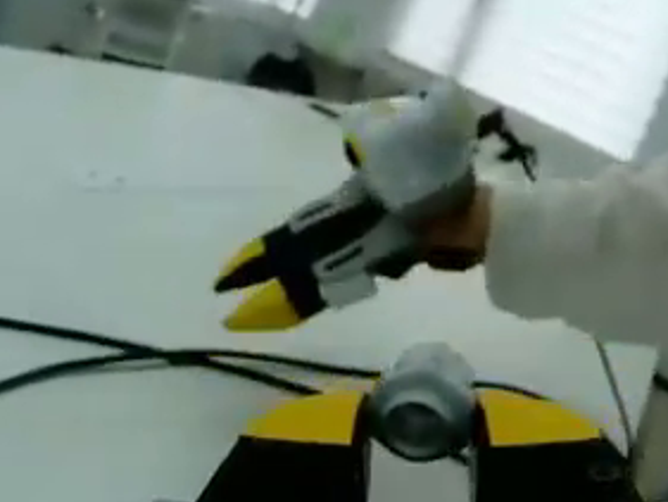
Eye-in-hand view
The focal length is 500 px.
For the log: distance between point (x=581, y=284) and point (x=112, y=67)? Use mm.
1067 mm
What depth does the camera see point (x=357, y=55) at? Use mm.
2834 mm
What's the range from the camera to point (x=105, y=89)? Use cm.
85.3 cm
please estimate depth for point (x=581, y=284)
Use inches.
10.8 in
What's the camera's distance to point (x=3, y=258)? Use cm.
35.5 cm
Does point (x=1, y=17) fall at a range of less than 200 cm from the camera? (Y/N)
Y
